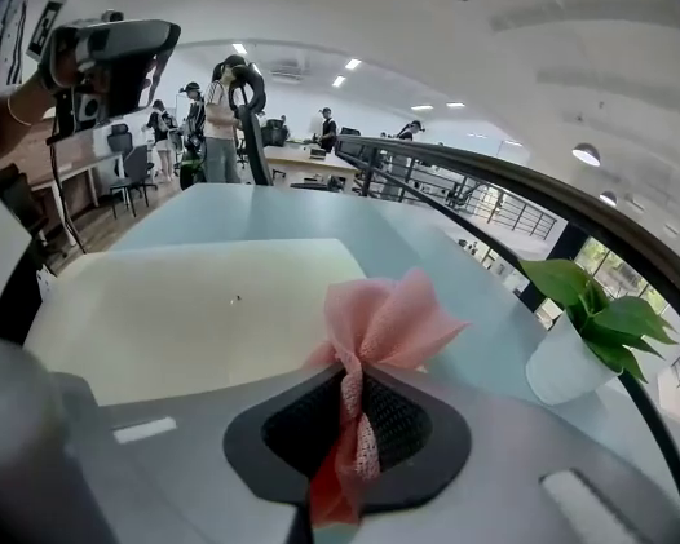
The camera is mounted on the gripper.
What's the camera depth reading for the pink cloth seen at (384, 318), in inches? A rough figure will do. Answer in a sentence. The depth of the pink cloth seen at (384, 318) is 5 inches.
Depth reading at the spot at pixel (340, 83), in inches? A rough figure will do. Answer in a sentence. The distance from the camera to the spot at pixel (340, 83) is 149 inches.
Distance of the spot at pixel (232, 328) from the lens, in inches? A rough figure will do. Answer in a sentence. In camera coordinates, the spot at pixel (232, 328) has a depth of 5 inches.
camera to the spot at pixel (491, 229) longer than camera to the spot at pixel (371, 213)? yes
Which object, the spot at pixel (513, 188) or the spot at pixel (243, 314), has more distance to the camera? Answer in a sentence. Between the spot at pixel (513, 188) and the spot at pixel (243, 314), the more distant from the lens is the spot at pixel (513, 188).
